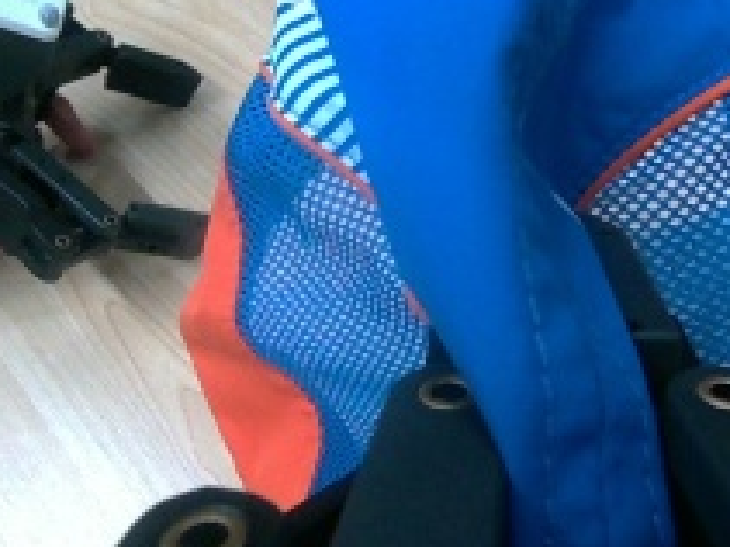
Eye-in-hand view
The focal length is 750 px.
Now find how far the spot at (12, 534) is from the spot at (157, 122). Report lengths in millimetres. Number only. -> 198
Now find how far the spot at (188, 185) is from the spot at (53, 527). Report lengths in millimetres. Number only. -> 157
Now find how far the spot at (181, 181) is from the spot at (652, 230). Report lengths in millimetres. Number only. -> 295
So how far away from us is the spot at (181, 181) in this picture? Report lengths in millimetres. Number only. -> 372
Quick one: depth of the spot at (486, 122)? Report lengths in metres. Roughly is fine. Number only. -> 0.08
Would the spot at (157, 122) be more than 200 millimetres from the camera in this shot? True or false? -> true
